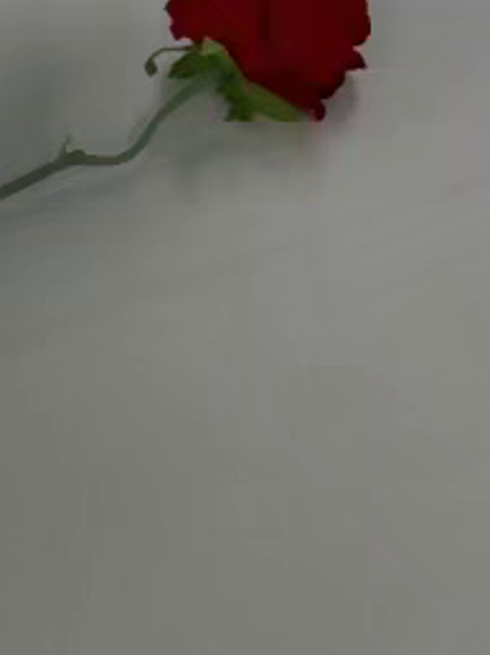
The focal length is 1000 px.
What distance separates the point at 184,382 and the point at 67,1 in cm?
23.2

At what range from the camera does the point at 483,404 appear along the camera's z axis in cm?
39.3

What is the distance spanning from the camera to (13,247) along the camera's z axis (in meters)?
0.448

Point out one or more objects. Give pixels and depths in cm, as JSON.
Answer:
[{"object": "rose", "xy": [283, 16], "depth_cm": 42.1}]

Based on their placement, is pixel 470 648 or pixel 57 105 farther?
pixel 57 105

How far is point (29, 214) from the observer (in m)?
0.456

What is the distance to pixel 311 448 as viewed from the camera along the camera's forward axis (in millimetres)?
390

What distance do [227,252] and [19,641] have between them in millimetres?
183

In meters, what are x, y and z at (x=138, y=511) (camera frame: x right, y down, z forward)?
(-0.042, 0.072, 0.383)

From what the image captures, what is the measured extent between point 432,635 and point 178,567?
0.094m

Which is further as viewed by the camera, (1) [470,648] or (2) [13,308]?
(2) [13,308]

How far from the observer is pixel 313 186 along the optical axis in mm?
448

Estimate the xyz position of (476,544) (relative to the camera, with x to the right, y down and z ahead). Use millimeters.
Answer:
(83, 79, 367)

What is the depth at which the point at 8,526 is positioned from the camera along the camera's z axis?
385 millimetres

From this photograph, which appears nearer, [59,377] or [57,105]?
[59,377]

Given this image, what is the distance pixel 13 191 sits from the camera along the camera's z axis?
462 millimetres

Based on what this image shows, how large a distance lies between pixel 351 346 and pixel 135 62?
18.9 centimetres

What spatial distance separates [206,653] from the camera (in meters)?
0.356
